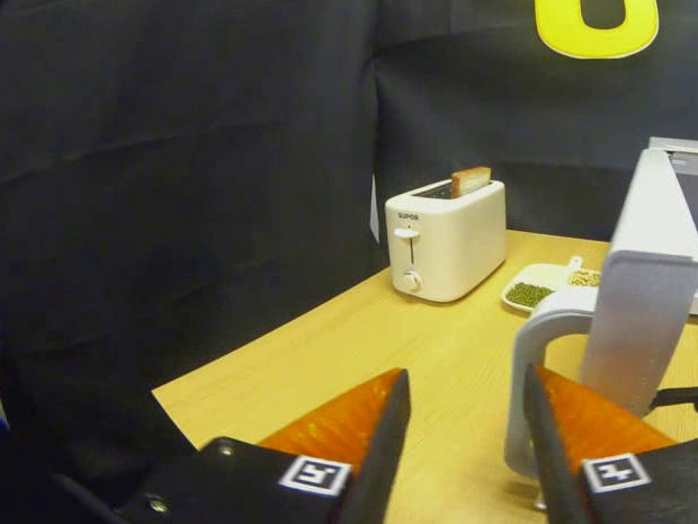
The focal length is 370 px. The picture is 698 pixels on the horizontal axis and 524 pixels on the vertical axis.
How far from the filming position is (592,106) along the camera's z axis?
534 mm

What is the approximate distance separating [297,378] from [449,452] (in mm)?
201

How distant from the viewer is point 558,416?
0.316 feet

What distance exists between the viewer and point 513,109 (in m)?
0.645

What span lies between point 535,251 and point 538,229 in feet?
0.396

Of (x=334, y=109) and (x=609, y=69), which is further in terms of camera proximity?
(x=334, y=109)

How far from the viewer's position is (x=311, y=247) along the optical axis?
864mm

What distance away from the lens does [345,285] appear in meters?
0.944

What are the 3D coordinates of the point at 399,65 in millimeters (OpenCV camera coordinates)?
(89, -542, 777)

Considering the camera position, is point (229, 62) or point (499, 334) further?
point (229, 62)

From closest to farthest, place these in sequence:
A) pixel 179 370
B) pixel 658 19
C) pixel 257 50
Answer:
pixel 658 19 → pixel 257 50 → pixel 179 370

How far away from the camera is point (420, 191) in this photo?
0.510 m

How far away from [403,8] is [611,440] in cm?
99.9

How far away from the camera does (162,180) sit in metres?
0.645

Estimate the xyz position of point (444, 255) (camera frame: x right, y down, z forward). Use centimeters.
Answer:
(12.0, -0.9, 45.6)

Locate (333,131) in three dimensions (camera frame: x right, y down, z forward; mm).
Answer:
(-50, -336, 803)

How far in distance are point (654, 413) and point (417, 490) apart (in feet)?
0.740

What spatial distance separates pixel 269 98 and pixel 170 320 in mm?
565

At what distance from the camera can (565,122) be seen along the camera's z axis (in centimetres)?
58.3

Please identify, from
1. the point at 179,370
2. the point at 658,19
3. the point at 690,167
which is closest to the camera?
the point at 690,167

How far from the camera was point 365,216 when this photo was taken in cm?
92.3

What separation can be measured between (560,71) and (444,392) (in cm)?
69.7

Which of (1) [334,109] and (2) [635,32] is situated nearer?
(2) [635,32]
